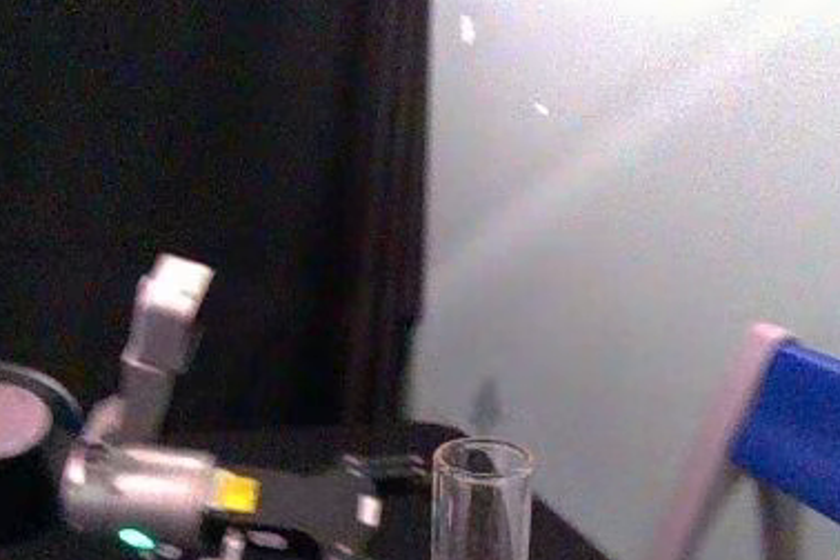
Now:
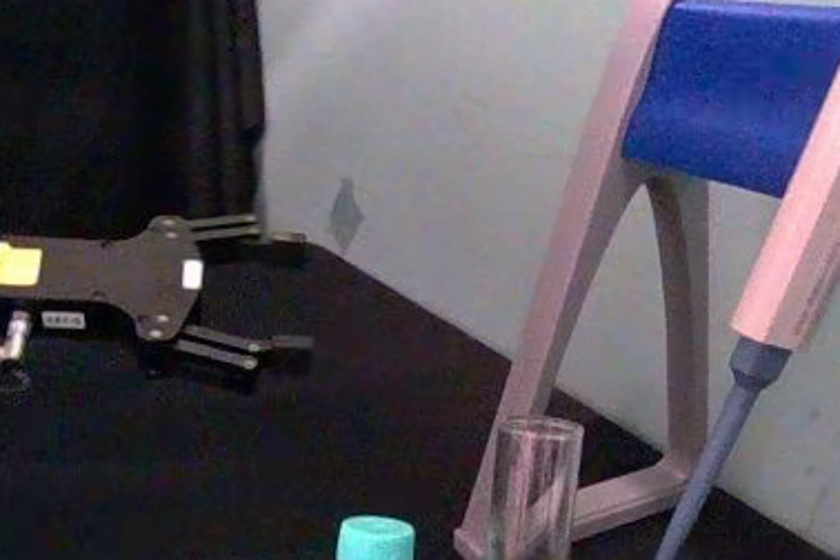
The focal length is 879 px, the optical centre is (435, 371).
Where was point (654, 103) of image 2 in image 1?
[757, 421]
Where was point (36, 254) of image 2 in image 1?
[252, 484]
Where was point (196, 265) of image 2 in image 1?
[372, 502]
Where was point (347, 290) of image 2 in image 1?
hidden
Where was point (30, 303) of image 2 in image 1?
[245, 525]
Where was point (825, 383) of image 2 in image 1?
out of view
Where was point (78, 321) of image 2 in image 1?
[280, 543]
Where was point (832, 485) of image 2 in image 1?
out of view
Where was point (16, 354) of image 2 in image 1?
out of view
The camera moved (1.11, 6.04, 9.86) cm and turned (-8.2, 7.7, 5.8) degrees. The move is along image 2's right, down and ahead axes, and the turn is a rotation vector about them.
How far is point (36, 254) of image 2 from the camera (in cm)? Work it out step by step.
In image 1: (252, 484)
Lens distortion: small
With the camera's turn undone = (252, 484) rotated by (8.2, -7.7, -5.8) degrees = (133, 384)
Parallax in y = 384 − 254 = 130 px
Pixels from centre = 384 − 371 = 13 px
Depth = (focal length × move down − pixels from centre × move ahead) / parallax = (879 × 6.04 − 13 × 9.86) / 130 = (5309.16 − 128.18) / 130 = 5180.98 / 130 = 39.9 cm
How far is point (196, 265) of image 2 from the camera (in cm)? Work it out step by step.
In image 1: (372, 502)
Lens distortion: small
With the camera's turn undone = (372, 502) rotated by (8.2, -7.7, -5.8) degrees = (260, 388)
Parallax in y = 388 − 265 = 123 px
Pixels from centre = 388 − 371 = 17 px
Depth = (focal length × move down − pixels from centre × move ahead) / parallax = (879 × 6.04 − 17 × 9.86) / 123 = (5309.16 − 167.62) / 123 = 5141.54 / 123 = 41.8 cm
